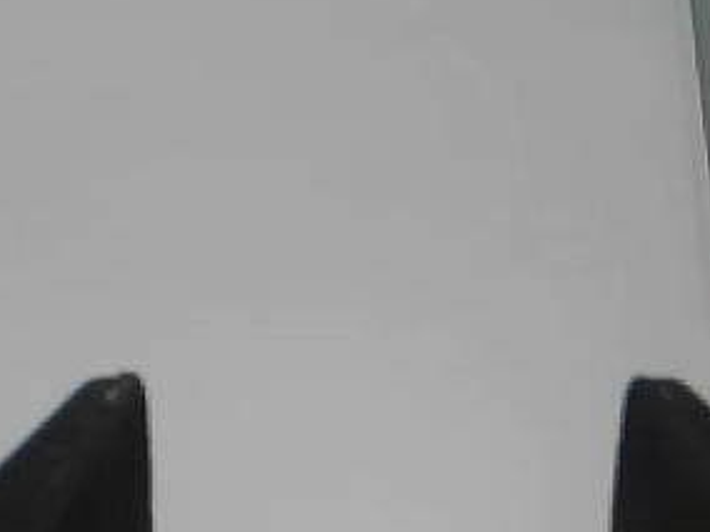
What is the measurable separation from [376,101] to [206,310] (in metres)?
0.11

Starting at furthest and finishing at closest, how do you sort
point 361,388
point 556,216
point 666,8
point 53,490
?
point 666,8 → point 556,216 → point 361,388 → point 53,490

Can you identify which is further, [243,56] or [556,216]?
[243,56]

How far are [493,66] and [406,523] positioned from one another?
18.5 cm

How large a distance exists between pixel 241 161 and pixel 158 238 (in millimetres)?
43

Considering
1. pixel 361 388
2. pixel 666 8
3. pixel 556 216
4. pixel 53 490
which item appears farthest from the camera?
pixel 666 8

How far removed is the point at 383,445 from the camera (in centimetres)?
37.7

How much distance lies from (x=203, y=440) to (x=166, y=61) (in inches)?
6.64

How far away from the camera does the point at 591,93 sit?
0.45m

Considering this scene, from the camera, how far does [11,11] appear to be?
0.51 m

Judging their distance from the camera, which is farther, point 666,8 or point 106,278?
point 666,8

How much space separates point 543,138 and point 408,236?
0.06 metres

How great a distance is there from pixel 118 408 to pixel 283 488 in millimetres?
267

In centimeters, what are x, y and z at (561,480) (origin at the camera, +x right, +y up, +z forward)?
(6.0, -6.2, 36.6)

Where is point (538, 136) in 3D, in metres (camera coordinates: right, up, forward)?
(0.067, 0.047, 0.442)

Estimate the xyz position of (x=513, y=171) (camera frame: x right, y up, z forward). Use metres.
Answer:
(0.056, 0.034, 0.433)

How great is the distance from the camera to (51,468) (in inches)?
3.91

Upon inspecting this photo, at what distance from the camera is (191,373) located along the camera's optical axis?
0.40 metres

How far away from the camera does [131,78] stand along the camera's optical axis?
0.48 metres

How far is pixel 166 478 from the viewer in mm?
377

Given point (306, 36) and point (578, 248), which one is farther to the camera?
point (306, 36)

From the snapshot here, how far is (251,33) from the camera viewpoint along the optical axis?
486 millimetres

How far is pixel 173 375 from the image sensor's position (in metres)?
0.40
